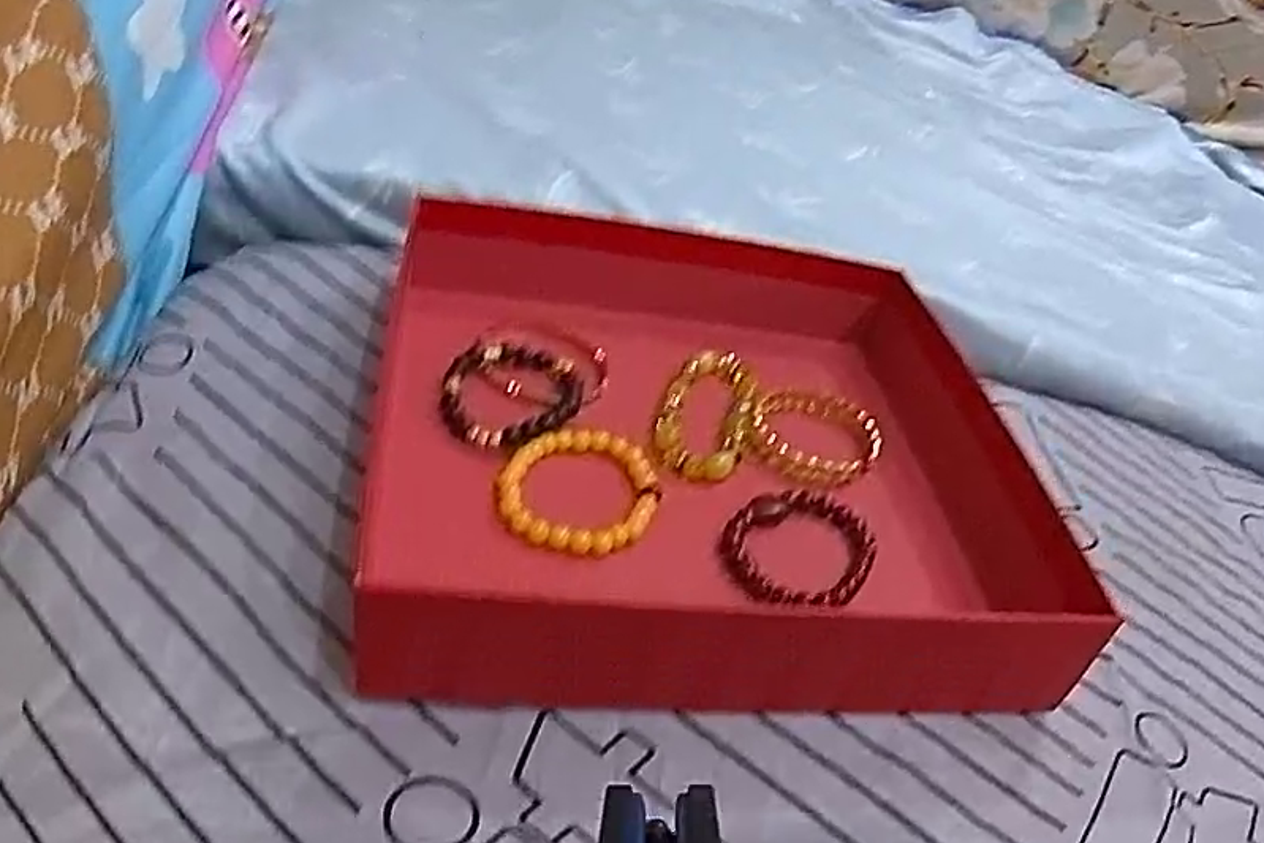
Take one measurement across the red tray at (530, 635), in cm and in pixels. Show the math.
True size ≈ 25.6 cm
Opposite edges: (371, 444), (1050, 498)
Size in pixels = sqrt((1050 - 371)^2 + (498 - 444)^2) = 681 px
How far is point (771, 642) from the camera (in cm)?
27.4
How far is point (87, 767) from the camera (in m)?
0.228
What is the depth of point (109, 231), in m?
0.338
